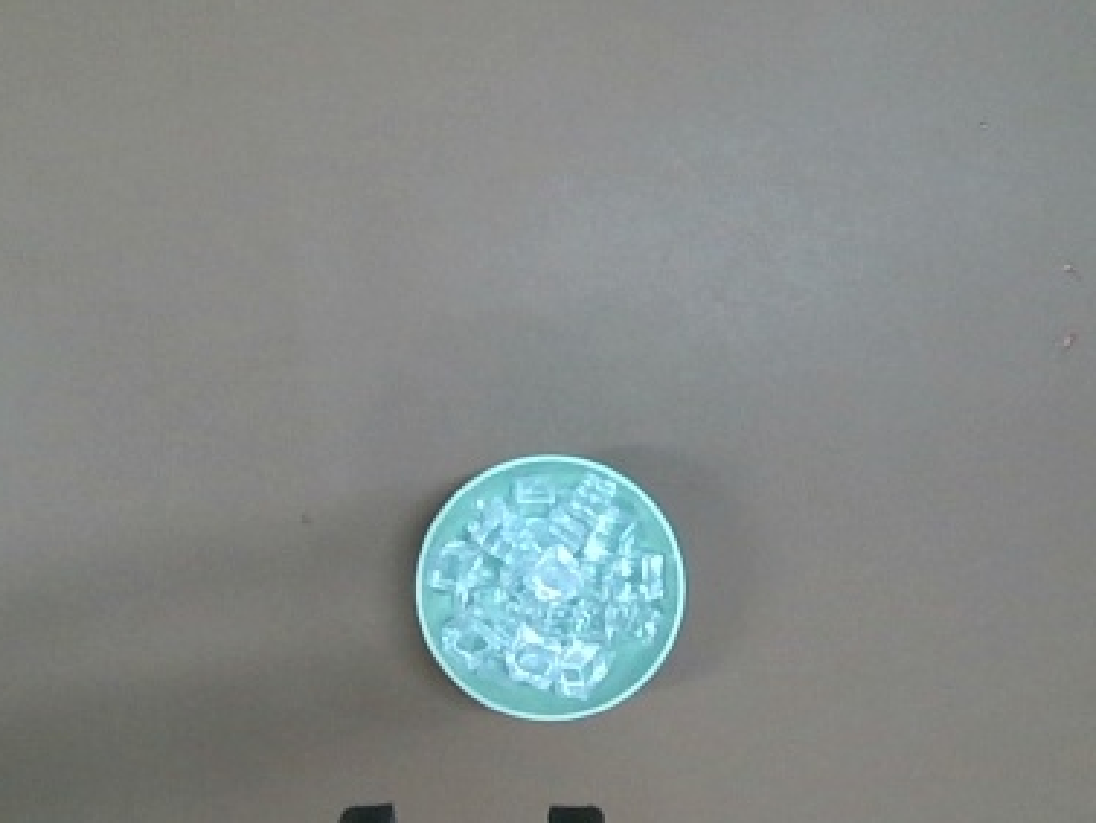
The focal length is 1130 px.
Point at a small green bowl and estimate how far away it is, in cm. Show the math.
Pixel: (638, 658)
Edge pixels: (417, 587), (684, 587)
Size in the image = 684 - 417 = 267 px
Physical size: about 13.4 cm
Depth = focal length * physical size / size in the image = 1130 * 13.4 / 267 = 56.7 cm
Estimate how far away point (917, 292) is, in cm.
59.8
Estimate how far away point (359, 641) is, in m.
0.615
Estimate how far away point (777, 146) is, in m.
0.592
